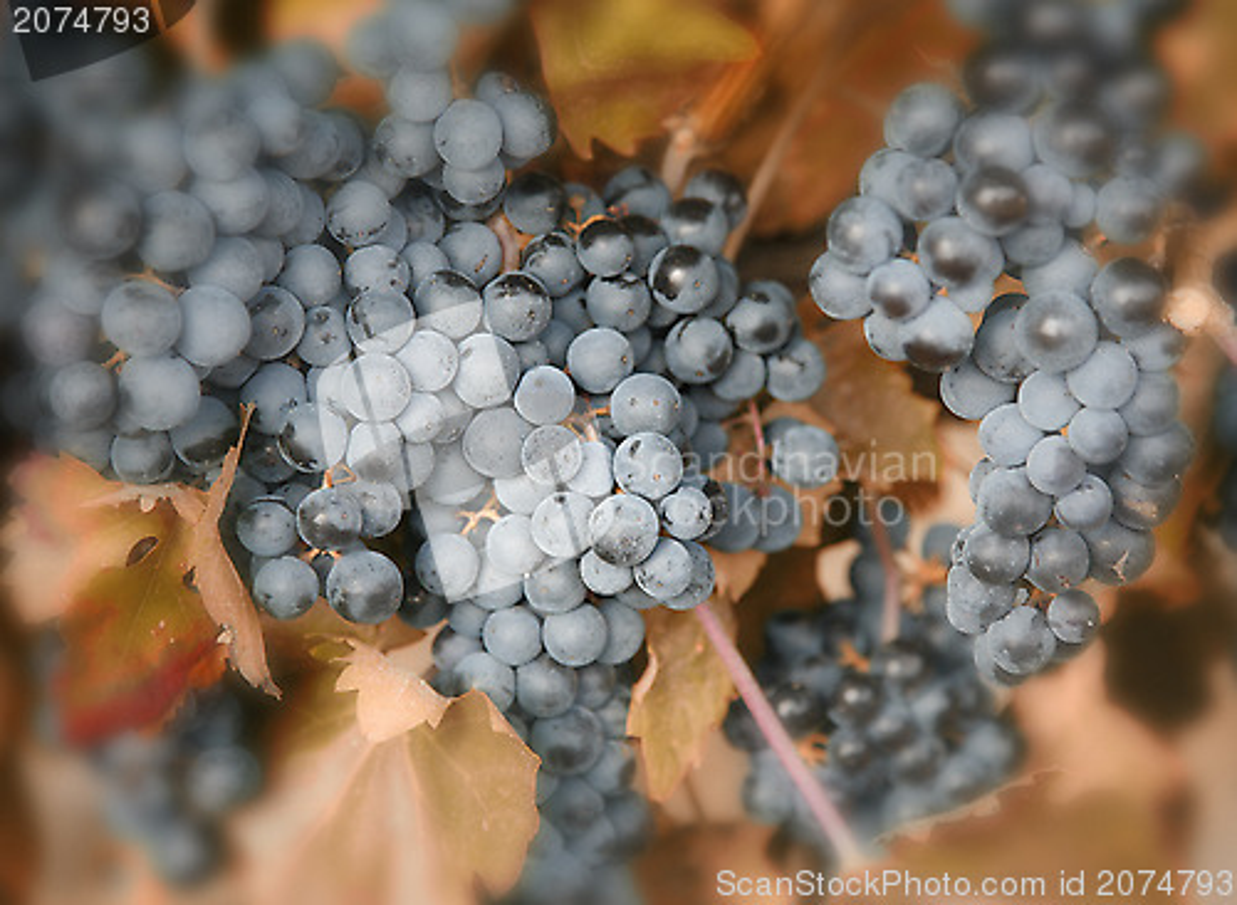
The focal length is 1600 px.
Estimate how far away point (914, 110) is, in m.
0.302
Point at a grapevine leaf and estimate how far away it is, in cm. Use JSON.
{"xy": [134, 641], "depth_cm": 33.5}
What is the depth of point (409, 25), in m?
0.311
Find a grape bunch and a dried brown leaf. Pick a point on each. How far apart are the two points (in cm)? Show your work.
Grape bunch: pixel (874, 708), depth ≈ 38.7 cm
Dried brown leaf: pixel (679, 696), depth ≈ 36.2 cm
Gap in the image plane ≈ 4.9 cm
Depth gap = 38.7 - 36.2 = 2.5 cm
Straight-line distance = √(gap in the image plane² + depth gap²) = √(4.9² + 2.5²) = 5.5 cm
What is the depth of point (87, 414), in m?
0.294
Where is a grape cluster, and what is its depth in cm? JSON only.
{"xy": [1062, 461], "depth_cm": 30.9}
